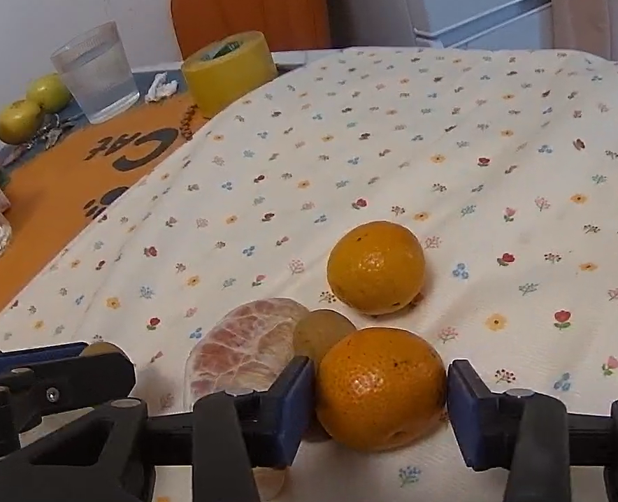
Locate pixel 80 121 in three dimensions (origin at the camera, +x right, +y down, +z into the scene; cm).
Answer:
(-30.0, -16.4, 61.5)

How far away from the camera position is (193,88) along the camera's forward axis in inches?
17.12

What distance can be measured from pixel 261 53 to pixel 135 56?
34.13 inches

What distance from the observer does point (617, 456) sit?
7.3cm

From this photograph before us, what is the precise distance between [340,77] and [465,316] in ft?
0.90

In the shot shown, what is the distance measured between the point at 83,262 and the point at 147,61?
98.8 cm

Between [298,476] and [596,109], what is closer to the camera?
[298,476]

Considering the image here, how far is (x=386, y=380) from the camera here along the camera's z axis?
133 millimetres

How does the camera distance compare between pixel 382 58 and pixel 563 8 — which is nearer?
pixel 382 58

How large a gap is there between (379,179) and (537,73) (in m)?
0.16

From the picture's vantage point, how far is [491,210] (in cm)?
23.2

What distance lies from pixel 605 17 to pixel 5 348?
3.760 feet

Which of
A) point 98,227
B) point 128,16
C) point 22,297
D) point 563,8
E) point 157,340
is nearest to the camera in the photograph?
point 157,340

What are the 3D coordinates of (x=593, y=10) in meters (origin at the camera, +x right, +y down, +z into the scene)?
(0.576, -0.506, 0.883)

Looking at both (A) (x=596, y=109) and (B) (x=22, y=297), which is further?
(B) (x=22, y=297)

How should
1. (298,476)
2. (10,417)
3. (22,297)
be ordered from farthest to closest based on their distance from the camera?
(22,297)
(298,476)
(10,417)

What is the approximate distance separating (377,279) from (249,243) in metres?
0.10

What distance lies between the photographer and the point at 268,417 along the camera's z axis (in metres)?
0.10

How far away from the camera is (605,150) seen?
0.24 metres

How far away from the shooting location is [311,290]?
0.777 ft

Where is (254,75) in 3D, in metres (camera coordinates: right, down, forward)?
(-0.048, -0.147, 0.422)

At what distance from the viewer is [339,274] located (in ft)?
0.68

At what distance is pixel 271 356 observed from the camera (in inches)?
7.91
